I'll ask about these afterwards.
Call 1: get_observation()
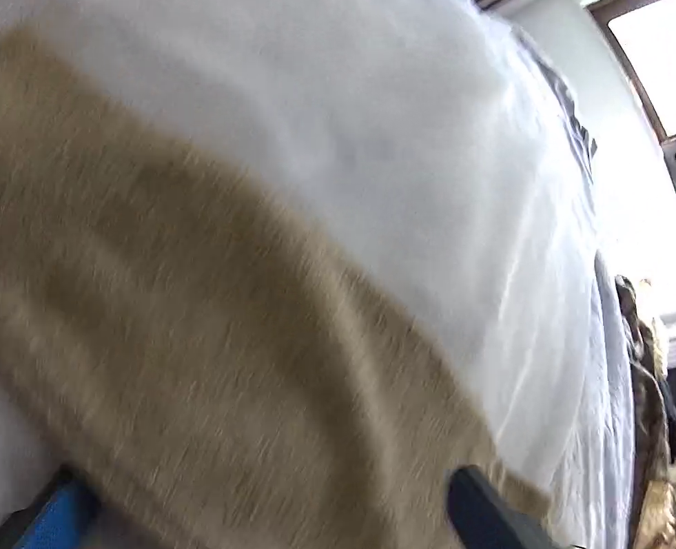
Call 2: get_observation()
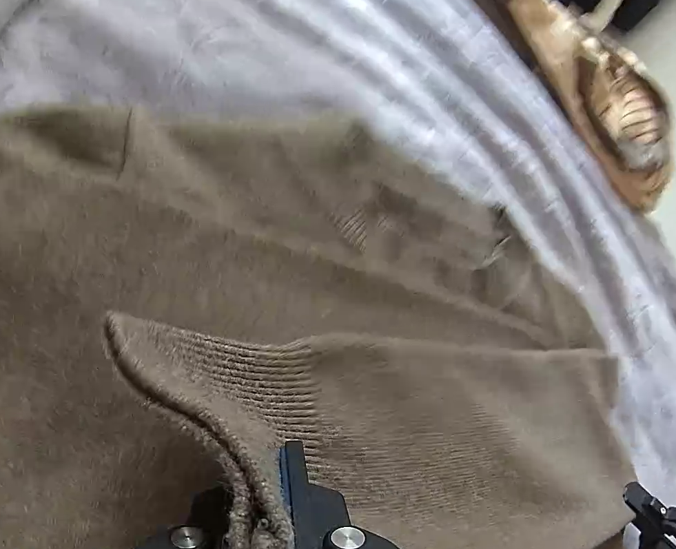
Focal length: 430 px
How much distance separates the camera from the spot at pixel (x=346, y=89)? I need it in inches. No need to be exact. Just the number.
9
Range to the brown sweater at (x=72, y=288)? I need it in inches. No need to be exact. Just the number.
4
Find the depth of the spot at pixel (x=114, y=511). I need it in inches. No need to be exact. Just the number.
4
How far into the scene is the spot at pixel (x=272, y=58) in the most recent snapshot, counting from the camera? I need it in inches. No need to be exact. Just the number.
8
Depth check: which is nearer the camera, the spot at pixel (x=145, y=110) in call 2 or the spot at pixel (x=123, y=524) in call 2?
spot at pixel (x=123, y=524) in call 2
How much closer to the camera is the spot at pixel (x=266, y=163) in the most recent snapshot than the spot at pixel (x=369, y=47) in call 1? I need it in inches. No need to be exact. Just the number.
2
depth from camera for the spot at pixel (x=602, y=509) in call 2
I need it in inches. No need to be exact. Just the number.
9
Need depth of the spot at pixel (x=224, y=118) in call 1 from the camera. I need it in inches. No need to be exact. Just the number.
5
